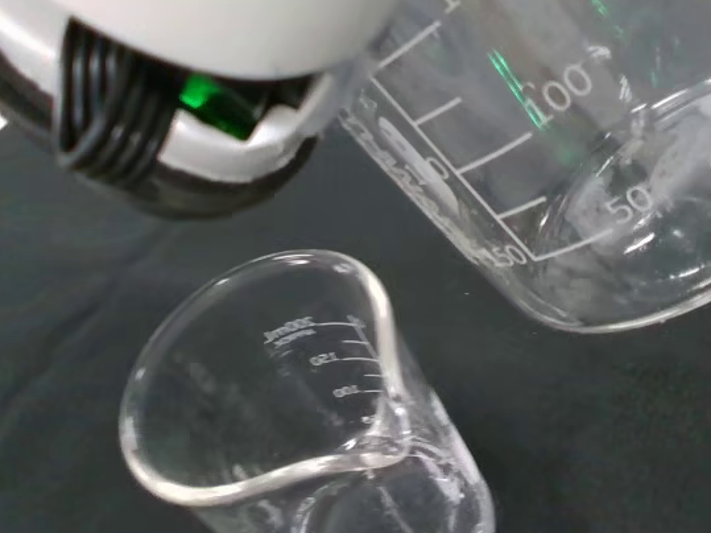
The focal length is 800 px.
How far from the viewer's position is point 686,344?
261 mm

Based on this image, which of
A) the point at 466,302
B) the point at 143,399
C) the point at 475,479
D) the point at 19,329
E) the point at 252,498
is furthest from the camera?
the point at 19,329

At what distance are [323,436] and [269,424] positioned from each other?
2.2 cm

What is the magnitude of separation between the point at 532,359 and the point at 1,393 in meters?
0.248

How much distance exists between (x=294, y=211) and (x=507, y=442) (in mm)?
172

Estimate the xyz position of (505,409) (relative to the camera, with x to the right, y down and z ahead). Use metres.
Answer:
(0.050, 0.048, 0.270)

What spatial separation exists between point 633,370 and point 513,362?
1.57 inches

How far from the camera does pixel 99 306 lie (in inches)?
15.62

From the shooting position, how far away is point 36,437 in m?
0.350

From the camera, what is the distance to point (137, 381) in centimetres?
19.9

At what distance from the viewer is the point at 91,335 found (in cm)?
38.4

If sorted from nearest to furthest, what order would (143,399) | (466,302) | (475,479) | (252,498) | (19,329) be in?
1. (252,498)
2. (143,399)
3. (475,479)
4. (466,302)
5. (19,329)

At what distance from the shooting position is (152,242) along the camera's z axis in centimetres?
41.8

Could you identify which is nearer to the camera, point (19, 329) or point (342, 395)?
point (342, 395)

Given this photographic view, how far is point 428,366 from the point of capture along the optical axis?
0.970 ft

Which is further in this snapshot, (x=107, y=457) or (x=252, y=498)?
(x=107, y=457)

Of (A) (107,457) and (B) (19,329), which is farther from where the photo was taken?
(B) (19,329)

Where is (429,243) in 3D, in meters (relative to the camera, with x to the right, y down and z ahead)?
(0.031, -0.010, 0.339)

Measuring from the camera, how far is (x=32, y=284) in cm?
43.3

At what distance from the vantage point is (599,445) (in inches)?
9.82

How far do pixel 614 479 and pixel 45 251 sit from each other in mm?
333

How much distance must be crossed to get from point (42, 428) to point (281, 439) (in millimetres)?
162

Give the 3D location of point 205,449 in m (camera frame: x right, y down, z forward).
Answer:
(-0.039, 0.047, 0.209)
